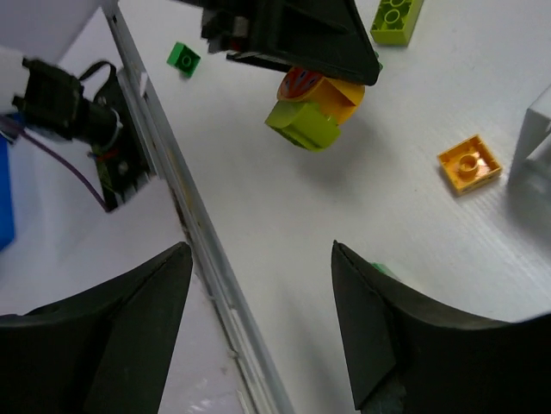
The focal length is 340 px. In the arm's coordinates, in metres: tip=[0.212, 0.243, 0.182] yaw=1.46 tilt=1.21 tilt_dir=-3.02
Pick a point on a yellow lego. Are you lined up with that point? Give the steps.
Yellow lego: at (469, 164)
Where the gripper would land, going straight down: (371, 274)
Error right in the picture ≈ 0.084 m
Error up in the picture ≈ 0.078 m
Picture right, in the arm's axes = (cos(yaw), sin(yaw)) = (cos(1.46), sin(1.46)) = (0.111, 0.994)
Picture up, in the arm's axes = (-sin(yaw), cos(yaw)) = (-0.994, 0.111)
Move = error right · picture right + error up · picture up = 0.084 · (0.111, 0.994) + 0.078 · (-0.994, 0.111) = (-0.068, 0.092) m
Goal = tip + move = (0.212, 0.243) + (-0.068, 0.092) = (0.144, 0.335) m
Distance to move = √((-0.068)² + 0.092²) = 0.114 m
Lined up (within 0.02 m)? 0.114 ≥ 0.02, so no
